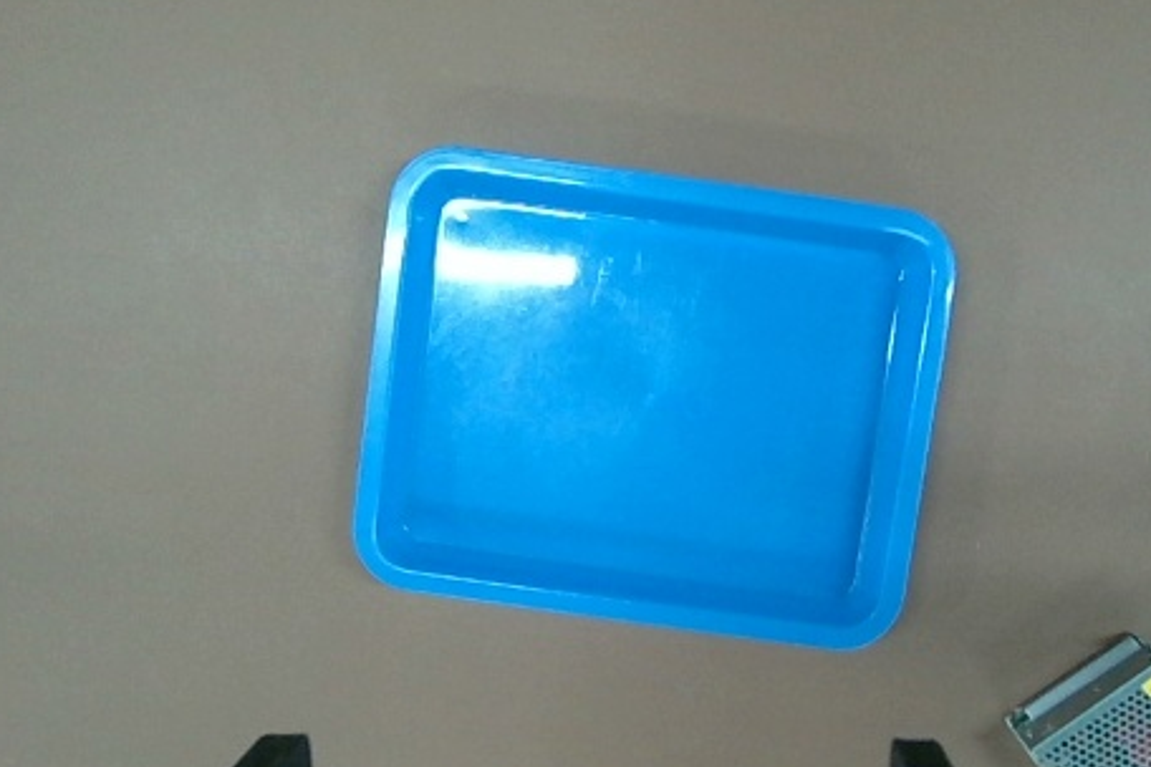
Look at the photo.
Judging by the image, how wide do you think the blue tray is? around 0.332 m
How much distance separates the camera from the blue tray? around 0.607 m
